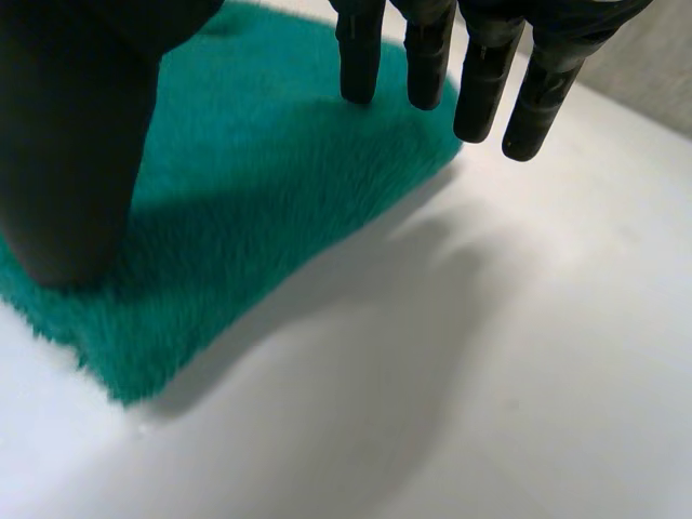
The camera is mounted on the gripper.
farther-by the point at x=661, y=96 vs the point at x=690, y=160: 3.0 in
the point at x=686, y=112 depth estimate: 19.2 in
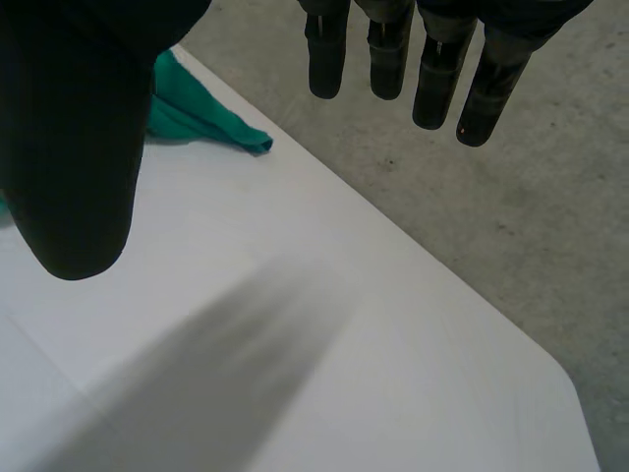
farther-by the point at x=565, y=158 vs the towel located at x=198, y=112: 2.8 in
the point at x=588, y=198 depth estimate: 21.6 in
